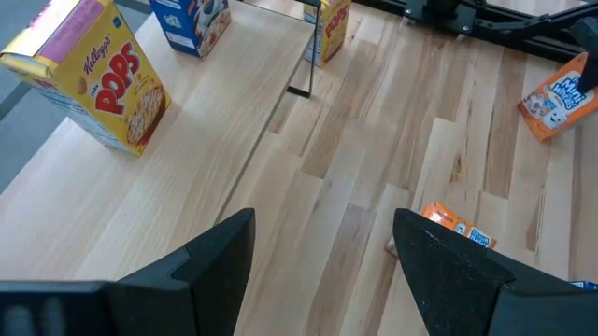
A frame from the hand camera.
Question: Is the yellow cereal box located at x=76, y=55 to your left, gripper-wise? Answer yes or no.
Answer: Yes.

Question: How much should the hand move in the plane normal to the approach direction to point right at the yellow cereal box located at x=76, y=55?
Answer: Left 161 millimetres; up 59 millimetres.

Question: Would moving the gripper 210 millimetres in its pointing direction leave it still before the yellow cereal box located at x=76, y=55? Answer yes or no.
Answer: No.

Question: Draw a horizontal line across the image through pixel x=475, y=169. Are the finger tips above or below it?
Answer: Below.

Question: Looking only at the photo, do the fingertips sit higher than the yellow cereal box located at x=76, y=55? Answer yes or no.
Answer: No.

